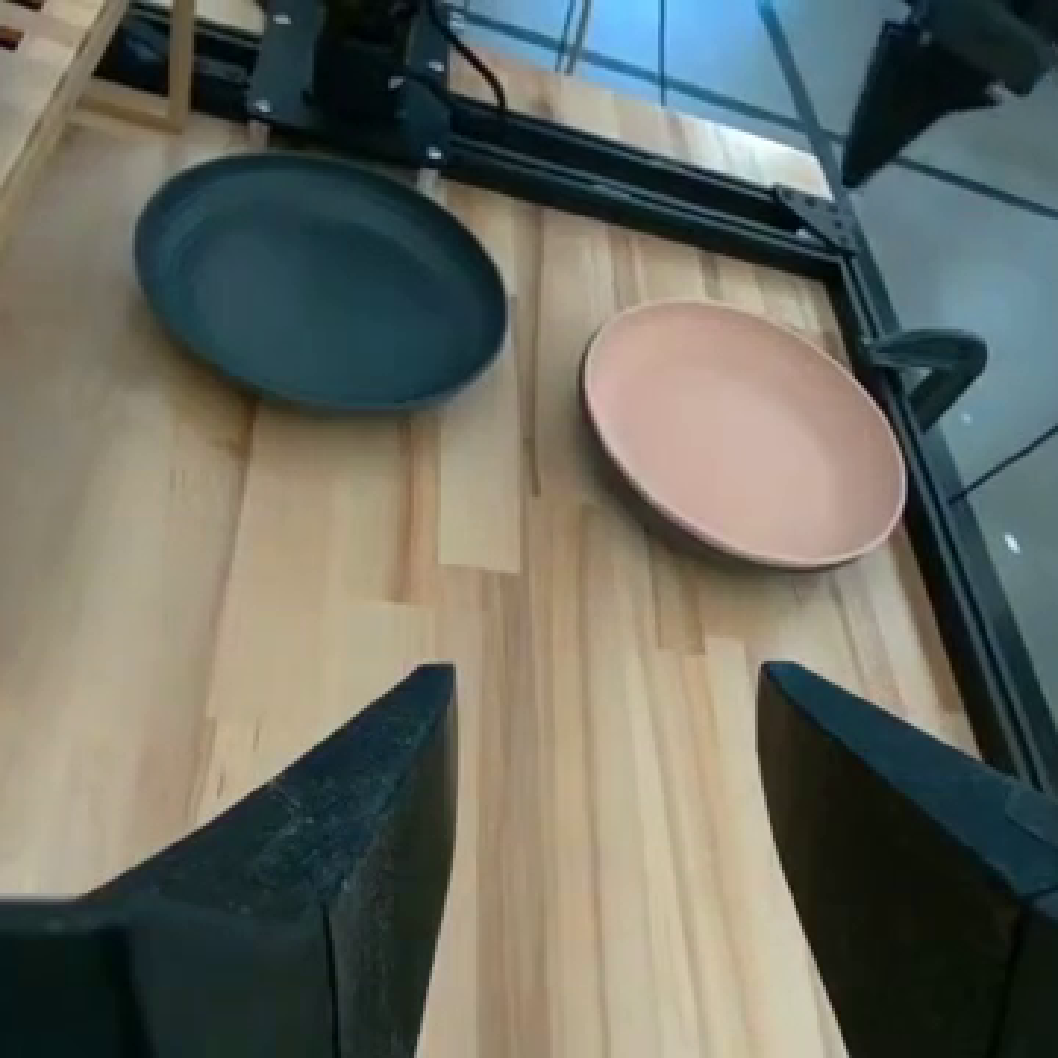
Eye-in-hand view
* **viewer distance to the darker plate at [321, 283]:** 53 cm.
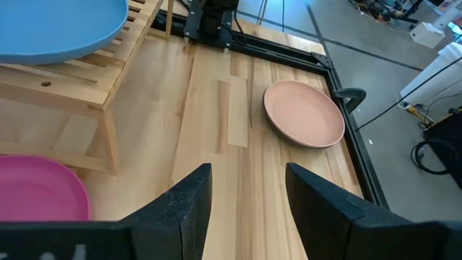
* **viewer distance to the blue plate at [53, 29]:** 26 cm.
